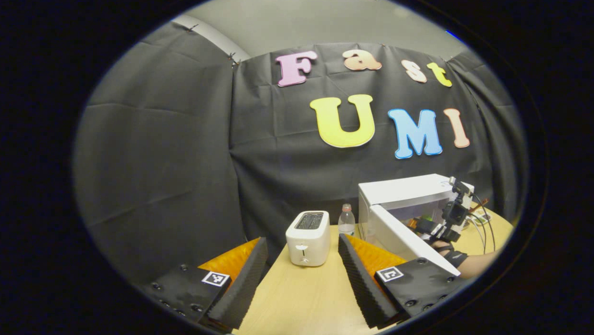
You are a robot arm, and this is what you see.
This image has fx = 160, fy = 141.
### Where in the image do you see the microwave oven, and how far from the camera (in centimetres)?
404,193, 42 cm

